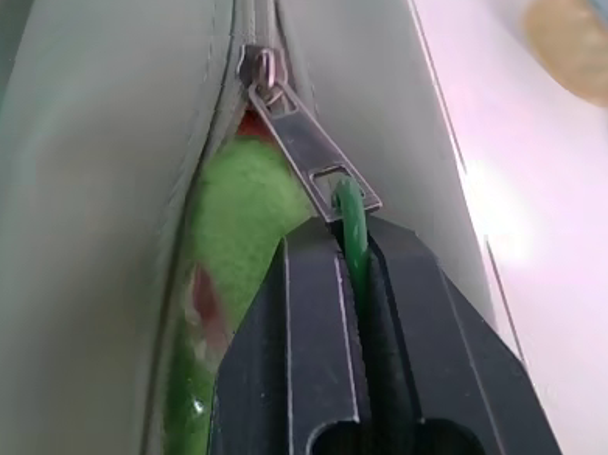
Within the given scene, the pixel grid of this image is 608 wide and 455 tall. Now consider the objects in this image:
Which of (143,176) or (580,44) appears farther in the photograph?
(580,44)

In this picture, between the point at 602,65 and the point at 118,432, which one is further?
the point at 602,65

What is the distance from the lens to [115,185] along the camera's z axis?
4.07 inches

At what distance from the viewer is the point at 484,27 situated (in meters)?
0.42

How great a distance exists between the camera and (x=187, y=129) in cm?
10.8

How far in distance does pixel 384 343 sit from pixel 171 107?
0.06m

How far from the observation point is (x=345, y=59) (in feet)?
0.39

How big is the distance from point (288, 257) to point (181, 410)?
0.04 meters

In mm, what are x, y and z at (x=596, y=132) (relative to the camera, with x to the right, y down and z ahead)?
(199, -65, 423)

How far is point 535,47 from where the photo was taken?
1.428 feet

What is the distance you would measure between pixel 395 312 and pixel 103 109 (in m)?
0.06

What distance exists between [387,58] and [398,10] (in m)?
0.02

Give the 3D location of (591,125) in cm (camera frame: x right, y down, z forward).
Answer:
(19.7, -7.1, 42.6)

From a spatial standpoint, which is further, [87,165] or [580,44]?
[580,44]

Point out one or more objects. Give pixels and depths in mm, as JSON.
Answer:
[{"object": "lime plush keychain", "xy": [238, 224], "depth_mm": 100}]

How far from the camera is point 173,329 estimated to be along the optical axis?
0.10 metres

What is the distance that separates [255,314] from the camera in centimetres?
6.9

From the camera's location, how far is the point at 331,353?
63 mm
